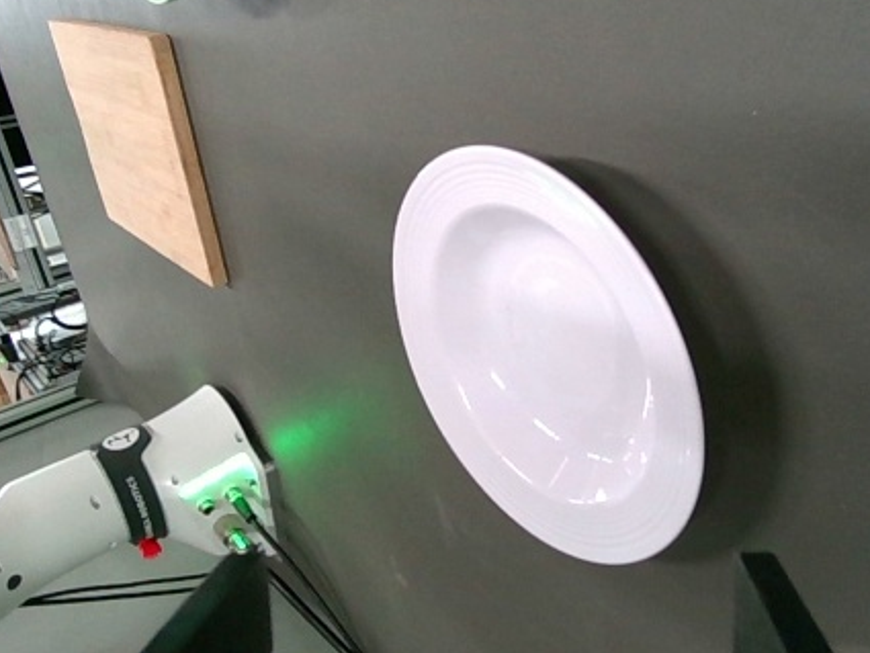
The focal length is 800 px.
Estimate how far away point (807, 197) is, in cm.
28.6
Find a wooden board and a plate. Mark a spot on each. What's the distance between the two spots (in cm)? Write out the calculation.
Wooden board: at (119, 70), depth ≈ 76.1 cm
Plate: at (539, 328), depth ≈ 41.3 cm
Difference in the image plane ≈ 47.0 cm
Depth difference = 76.1 - 41.3 = 34.8 cm
Total distance = sqrt(difference in the image plane^2 + depth difference^2) = sqrt(47.0^2 + 34.8^2) = 58.5 cm
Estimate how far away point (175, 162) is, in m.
0.733
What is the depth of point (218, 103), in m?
0.649
